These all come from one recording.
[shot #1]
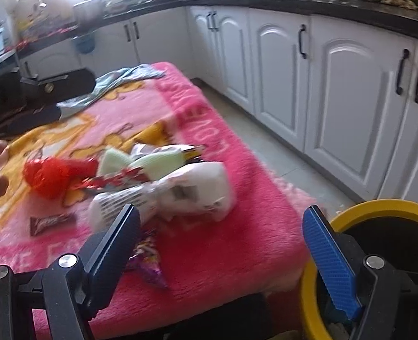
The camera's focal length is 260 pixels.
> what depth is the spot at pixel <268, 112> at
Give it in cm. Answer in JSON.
{"answer_cm": 122.4}
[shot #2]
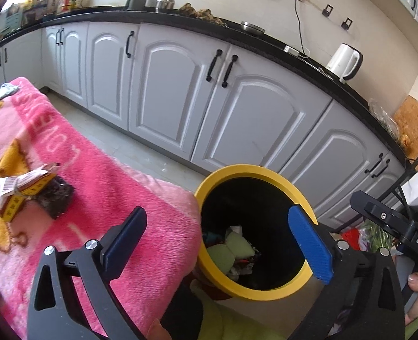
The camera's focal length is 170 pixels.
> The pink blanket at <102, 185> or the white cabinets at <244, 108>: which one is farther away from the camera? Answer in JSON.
{"answer": "white cabinets"}
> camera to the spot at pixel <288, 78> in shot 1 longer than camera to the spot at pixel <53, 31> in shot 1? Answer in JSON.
{"answer": false}
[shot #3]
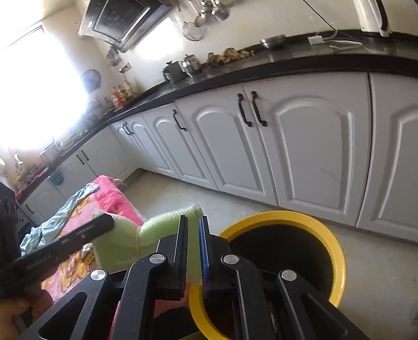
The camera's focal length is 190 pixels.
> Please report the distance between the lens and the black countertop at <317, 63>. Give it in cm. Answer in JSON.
{"answer_cm": 34.4}
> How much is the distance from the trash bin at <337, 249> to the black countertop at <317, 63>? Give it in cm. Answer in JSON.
{"answer_cm": 40.2}
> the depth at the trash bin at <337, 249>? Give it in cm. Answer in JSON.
{"answer_cm": 23.2}
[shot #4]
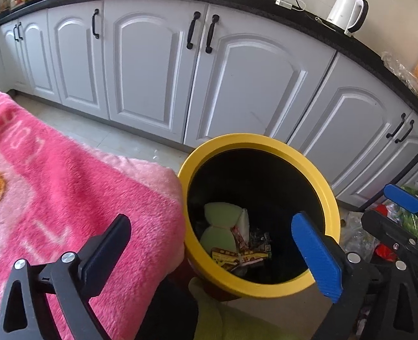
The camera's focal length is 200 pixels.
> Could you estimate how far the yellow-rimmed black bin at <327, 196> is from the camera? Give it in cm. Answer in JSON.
{"answer_cm": 30.3}
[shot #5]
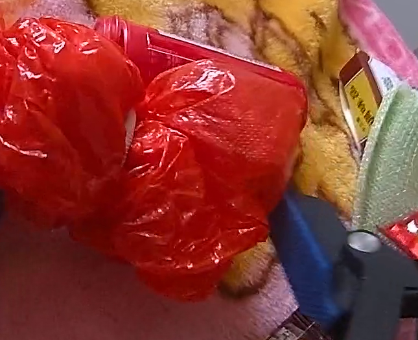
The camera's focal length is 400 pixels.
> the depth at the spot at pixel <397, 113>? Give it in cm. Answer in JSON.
{"answer_cm": 16.7}
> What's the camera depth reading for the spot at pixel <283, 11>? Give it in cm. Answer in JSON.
{"answer_cm": 22.9}
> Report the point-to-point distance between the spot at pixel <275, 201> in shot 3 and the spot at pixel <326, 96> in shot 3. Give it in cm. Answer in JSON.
{"answer_cm": 56.5}
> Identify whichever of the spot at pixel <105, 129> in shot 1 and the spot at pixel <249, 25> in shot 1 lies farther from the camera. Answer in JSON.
{"answer": "spot at pixel <249, 25> in shot 1"}
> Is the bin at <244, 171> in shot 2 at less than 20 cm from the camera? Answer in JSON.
{"answer": false}
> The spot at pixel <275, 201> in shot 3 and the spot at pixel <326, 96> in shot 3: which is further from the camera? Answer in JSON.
{"answer": "spot at pixel <275, 201> in shot 3"}
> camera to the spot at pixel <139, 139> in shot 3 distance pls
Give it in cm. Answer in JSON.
{"answer_cm": 144.2}
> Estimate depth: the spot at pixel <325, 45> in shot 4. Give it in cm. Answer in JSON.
{"answer_cm": 40.2}
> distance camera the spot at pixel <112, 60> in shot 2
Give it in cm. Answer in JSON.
{"answer_cm": 62.3}
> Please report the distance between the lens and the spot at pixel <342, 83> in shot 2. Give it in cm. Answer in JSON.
{"answer_cm": 62.3}
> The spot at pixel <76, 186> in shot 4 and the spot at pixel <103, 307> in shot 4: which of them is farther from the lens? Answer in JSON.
{"answer": "spot at pixel <76, 186> in shot 4"}
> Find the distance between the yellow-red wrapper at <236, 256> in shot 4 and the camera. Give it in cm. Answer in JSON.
{"answer_cm": 36.1}
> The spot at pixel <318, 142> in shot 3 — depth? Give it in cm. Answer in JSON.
{"answer_cm": 51.2}
